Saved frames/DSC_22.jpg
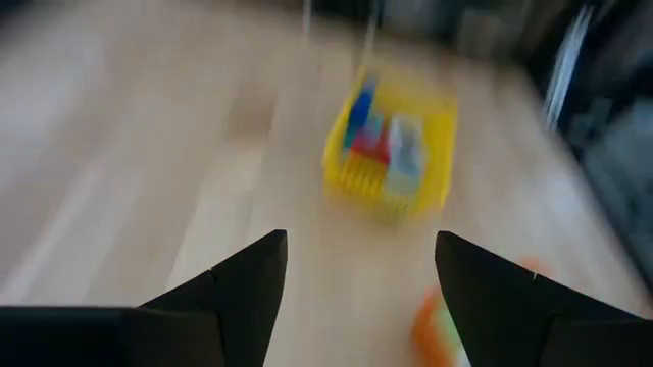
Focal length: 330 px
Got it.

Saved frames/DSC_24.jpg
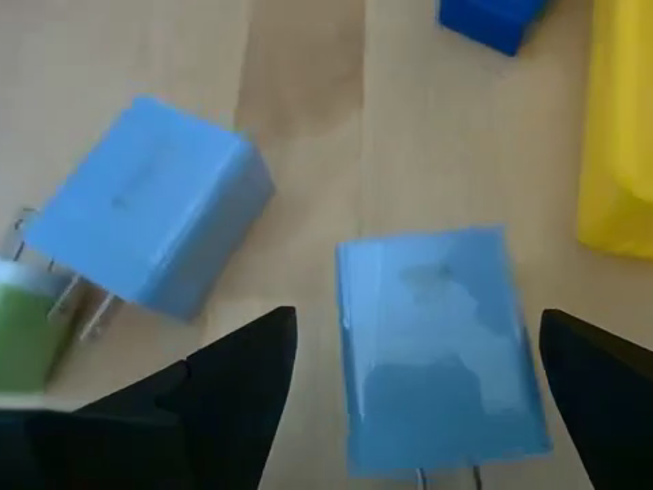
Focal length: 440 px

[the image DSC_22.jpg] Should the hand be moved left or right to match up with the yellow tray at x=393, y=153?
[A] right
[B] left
[A] right

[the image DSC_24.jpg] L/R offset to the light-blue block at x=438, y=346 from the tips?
Right 0.004 metres.

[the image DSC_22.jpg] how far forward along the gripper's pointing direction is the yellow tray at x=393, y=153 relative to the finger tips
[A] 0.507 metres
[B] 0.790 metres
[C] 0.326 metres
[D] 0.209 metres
[D] 0.209 metres

